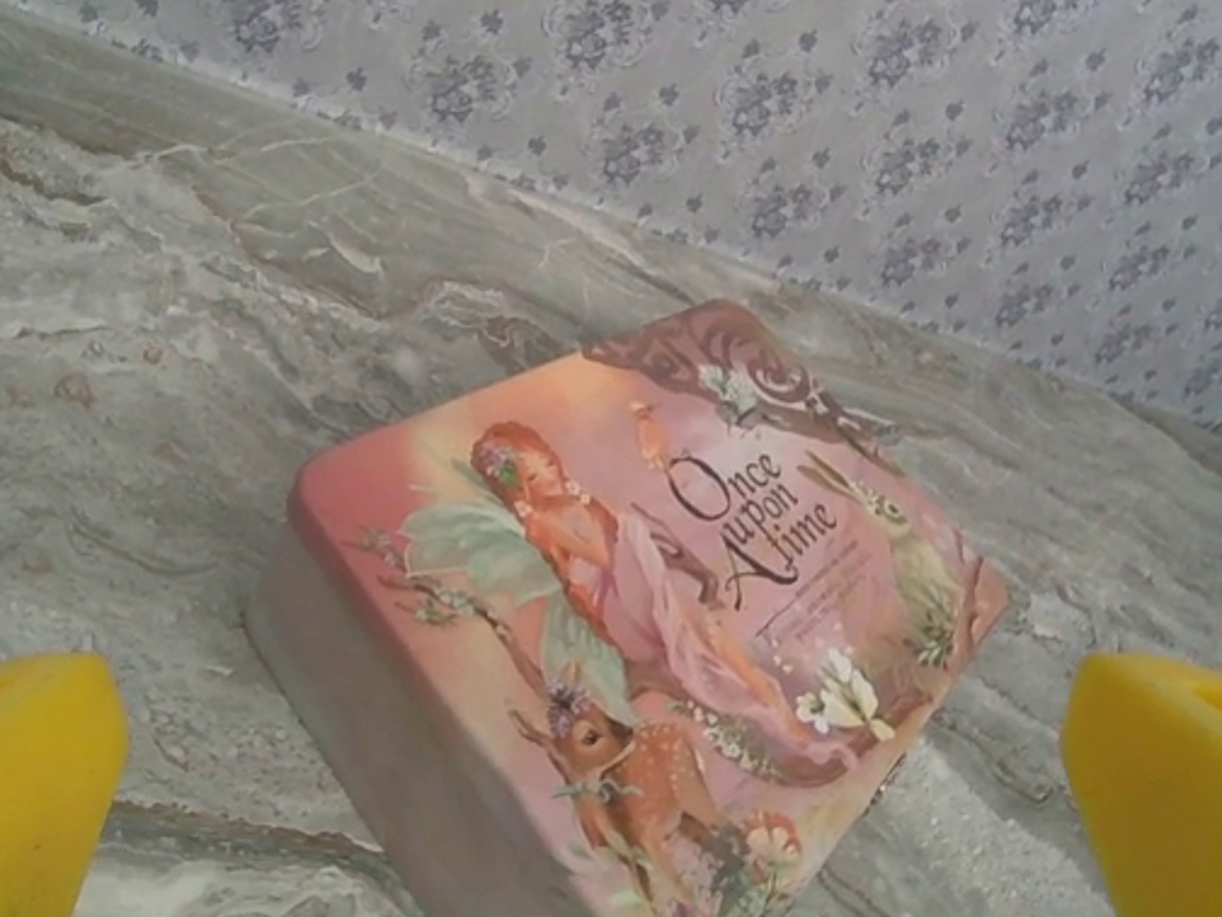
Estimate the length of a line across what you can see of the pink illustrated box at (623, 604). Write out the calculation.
Actual size ≈ 17.9 cm
Edge pixels: (488, 387), (802, 889)
Size in pixels = √((802 − 488)² + (889 − 387)²) = 592 px
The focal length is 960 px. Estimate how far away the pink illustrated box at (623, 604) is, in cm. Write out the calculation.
Distance = focal length × actual size ÷ size in pixels = 960 × 17.9 ÷ 592 = 29.0 cm
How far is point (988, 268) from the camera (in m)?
0.70
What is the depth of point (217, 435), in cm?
37.2
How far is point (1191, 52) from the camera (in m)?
0.59
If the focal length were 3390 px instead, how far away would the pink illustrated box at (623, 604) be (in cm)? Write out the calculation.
Distance = focal length × actual size ÷ size in pixels = 3390 × 17.9 ÷ 592 = 102.5 cm
